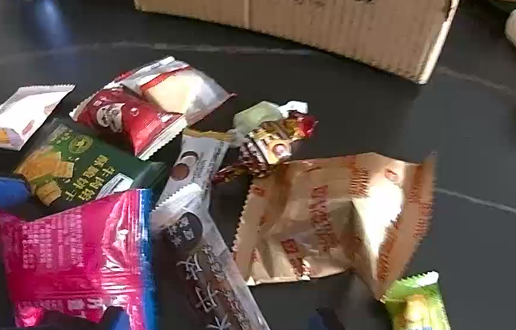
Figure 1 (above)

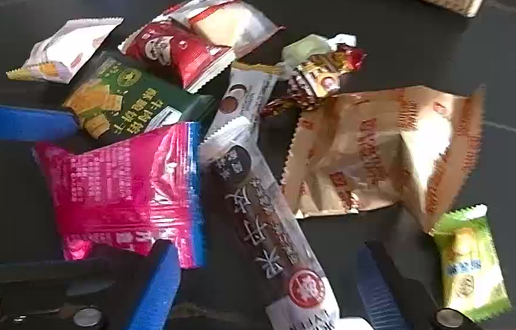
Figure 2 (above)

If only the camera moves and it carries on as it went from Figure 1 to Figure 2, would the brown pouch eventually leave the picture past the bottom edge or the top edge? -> the top edge
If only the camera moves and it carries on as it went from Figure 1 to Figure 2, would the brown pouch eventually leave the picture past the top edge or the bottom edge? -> the top edge
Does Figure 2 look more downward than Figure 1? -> yes
